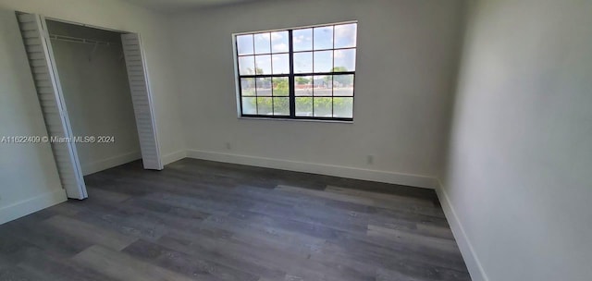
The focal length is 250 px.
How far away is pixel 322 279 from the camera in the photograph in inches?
68.1

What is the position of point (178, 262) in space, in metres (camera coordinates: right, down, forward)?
(-0.91, 0.95, 1.91)

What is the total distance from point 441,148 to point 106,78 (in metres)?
5.06

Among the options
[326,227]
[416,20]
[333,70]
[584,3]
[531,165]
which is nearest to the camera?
[584,3]

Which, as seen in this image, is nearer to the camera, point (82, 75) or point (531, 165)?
point (531, 165)

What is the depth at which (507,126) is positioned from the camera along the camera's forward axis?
145 centimetres

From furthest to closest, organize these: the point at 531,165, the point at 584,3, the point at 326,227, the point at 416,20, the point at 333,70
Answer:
the point at 333,70, the point at 416,20, the point at 326,227, the point at 531,165, the point at 584,3

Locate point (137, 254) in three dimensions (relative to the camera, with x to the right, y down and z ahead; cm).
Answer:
(-130, 93, 201)

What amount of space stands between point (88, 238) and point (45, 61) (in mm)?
1857

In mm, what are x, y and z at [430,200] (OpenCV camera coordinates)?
(1551, 688, 2834)

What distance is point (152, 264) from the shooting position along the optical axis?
6.22 feet

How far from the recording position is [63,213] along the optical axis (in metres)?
2.67

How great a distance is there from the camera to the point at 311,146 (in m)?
3.66

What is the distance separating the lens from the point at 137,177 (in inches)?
143

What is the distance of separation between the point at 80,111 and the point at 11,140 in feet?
4.43

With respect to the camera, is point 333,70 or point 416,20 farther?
point 333,70

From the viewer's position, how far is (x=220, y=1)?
3.42 m

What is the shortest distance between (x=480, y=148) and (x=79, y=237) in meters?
3.48

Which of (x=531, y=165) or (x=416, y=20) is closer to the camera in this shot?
(x=531, y=165)

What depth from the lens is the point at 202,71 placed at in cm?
405

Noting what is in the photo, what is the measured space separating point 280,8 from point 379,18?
4.31ft

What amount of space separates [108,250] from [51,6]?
2712mm

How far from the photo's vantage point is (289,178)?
139 inches
